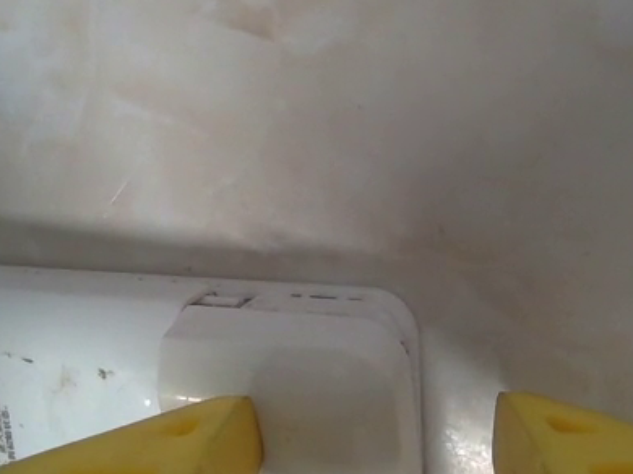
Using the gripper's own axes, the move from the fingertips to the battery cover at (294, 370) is 0.012 meters left, 0.005 meters up and 0.006 meters forward.
